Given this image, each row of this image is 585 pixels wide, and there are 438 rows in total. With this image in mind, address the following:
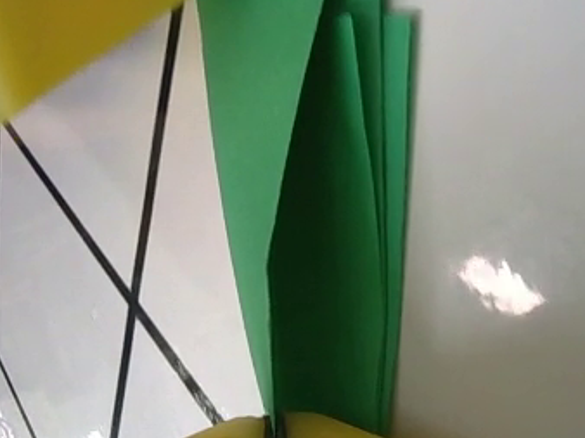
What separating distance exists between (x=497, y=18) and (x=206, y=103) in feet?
0.188

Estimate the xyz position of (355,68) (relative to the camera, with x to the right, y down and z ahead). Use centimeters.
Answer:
(0.8, -1.8, 8.3)

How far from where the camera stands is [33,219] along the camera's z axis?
0.651 feet

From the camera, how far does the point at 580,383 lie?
69 millimetres

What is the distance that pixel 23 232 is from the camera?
20.8cm

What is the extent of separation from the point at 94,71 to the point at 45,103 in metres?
0.034

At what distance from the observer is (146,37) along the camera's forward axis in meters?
0.128

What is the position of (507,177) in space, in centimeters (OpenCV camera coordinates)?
(2.2, -0.4, 7.1)

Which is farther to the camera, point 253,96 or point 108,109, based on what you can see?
point 108,109

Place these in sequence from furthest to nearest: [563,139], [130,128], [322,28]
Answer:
[130,128]
[322,28]
[563,139]

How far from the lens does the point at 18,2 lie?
0.243 ft

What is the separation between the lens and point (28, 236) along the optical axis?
20.6cm

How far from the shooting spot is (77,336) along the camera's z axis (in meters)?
0.182

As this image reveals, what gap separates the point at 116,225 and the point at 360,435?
0.087 m

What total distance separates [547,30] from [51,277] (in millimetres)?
162

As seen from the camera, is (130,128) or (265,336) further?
(130,128)

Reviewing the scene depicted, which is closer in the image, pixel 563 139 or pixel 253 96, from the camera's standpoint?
pixel 563 139

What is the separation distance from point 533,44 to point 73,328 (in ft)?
0.495

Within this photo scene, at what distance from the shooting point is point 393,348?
0.088 m

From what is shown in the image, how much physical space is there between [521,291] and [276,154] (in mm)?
39

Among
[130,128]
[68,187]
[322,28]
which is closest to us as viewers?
[322,28]

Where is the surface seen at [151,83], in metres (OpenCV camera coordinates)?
(-0.027, -0.026, 0.129)

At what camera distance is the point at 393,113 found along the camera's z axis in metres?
0.081
